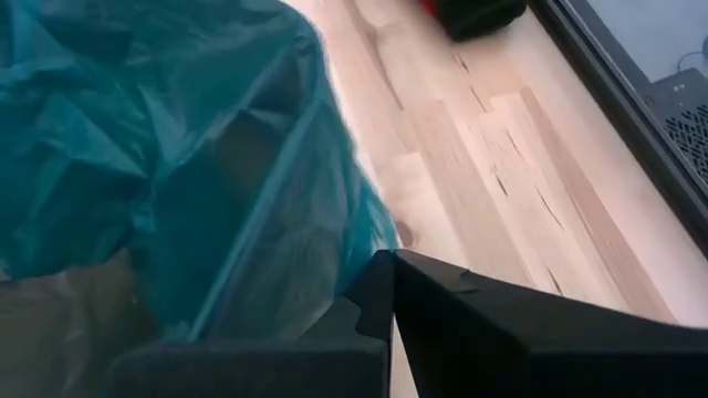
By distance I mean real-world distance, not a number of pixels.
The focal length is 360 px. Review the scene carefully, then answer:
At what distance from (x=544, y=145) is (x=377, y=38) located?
0.187m

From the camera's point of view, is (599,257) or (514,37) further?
(514,37)

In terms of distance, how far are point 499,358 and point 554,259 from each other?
28.6 cm

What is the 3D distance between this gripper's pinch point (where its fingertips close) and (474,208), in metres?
0.204

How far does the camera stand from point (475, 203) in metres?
0.295

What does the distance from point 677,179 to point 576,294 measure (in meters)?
0.138

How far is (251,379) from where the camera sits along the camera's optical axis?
0.036 m

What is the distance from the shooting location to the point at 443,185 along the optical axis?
0.300 metres

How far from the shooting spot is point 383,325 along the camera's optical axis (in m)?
0.062

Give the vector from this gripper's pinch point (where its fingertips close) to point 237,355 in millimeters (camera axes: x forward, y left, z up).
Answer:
(-73, 23, 3)

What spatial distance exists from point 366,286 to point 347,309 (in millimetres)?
11

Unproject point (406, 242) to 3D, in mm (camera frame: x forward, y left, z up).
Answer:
(284, -41, -33)

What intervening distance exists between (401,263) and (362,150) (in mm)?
226

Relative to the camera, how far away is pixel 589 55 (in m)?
0.341

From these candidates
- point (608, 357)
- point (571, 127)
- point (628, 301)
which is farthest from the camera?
point (571, 127)

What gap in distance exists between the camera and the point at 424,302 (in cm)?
7.1

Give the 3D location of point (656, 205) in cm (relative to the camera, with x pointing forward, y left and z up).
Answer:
(29.4, -25.1, -0.3)

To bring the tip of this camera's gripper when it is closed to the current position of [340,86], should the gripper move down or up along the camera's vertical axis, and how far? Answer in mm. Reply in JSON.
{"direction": "up", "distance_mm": 125}

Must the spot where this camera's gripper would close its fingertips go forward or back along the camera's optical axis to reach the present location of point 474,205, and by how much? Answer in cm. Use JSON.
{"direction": "forward", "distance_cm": 18.5}

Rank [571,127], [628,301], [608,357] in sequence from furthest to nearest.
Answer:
[571,127] > [628,301] > [608,357]

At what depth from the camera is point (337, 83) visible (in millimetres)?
334

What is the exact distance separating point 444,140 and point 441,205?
6.0 centimetres

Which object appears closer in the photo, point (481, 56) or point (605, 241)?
point (605, 241)

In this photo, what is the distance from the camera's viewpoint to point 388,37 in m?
0.353

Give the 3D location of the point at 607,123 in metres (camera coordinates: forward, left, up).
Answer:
(0.320, -0.229, 0.071)

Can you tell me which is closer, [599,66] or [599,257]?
[599,257]

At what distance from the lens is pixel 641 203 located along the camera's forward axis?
29.5 cm
